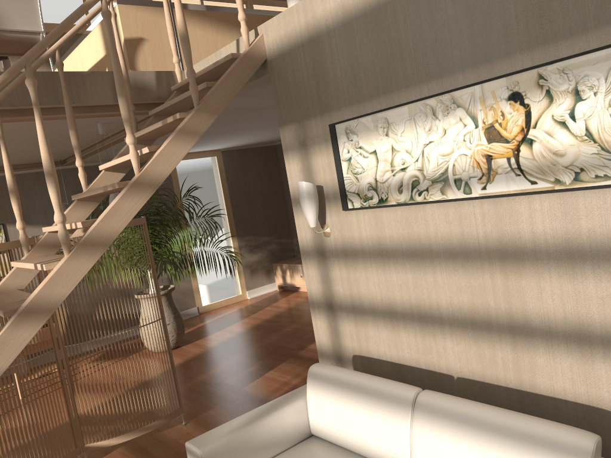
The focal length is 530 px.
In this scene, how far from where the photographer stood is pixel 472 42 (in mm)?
2208

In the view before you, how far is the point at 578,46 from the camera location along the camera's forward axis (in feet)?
6.22

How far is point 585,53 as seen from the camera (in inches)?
73.3

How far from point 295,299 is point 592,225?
6.06 metres

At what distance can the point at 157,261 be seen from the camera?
6102 mm

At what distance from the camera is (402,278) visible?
276 cm

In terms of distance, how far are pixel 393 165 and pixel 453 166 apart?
1.16 feet

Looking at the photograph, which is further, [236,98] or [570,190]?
[236,98]

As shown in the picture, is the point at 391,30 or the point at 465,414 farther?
the point at 391,30

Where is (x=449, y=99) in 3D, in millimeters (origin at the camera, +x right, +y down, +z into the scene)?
(634, -571, 2328)

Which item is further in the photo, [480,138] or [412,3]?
[412,3]

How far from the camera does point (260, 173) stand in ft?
28.5

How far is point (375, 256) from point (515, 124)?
1.06 metres

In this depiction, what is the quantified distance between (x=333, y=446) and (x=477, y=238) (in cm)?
124

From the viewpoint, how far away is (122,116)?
274cm

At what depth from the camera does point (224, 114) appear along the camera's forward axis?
4.66 metres

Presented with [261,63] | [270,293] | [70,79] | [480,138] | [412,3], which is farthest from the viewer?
[270,293]

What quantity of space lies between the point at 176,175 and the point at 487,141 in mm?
6159

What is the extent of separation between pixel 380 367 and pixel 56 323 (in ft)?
7.28

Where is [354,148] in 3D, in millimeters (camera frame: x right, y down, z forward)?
(263, -432, 2828)

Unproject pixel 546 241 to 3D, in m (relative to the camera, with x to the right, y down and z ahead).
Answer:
(0.97, 0.05, 2.12)

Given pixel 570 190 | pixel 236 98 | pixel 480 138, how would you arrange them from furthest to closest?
1. pixel 236 98
2. pixel 480 138
3. pixel 570 190

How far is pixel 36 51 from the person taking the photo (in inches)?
97.6
